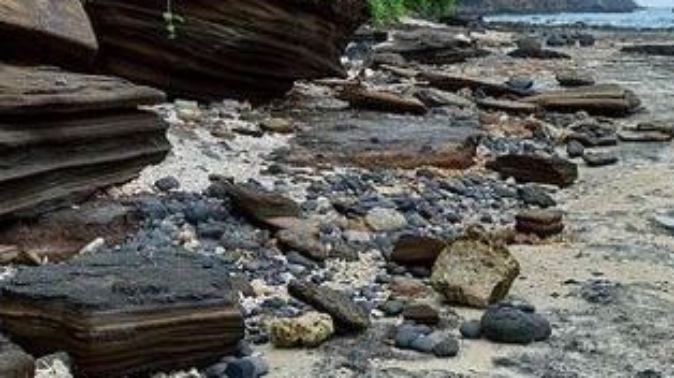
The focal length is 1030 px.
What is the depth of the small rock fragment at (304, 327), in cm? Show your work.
Edges: (267, 336), (334, 325)
Physical size ≈ 24.3 cm
Size in pixels = √((334 - 267)² + (336 - 325)²) = 68 px
Distance = focal length × physical size / size in pixels = 1030 × 24.3 / 68 = 368.1 cm
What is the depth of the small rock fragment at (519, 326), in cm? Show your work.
Edges: (479, 322), (551, 326)
Physical size ≈ 26.8 cm
Size in pixels = √((551 - 479)² + (326 - 322)²) = 72 px
Distance = focal length × physical size / size in pixels = 1030 × 26.8 / 72 = 383.4 cm
